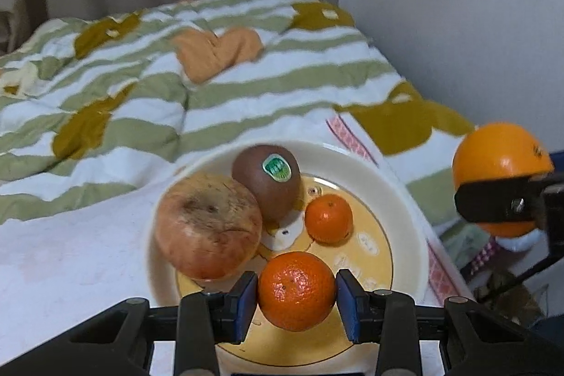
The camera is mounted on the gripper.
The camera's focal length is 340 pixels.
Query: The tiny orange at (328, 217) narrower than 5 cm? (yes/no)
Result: Yes
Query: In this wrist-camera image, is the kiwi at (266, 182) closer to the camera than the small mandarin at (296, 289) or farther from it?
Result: farther
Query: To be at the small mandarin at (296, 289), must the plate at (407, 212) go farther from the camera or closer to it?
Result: closer
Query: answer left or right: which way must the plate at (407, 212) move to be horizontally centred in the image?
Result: left
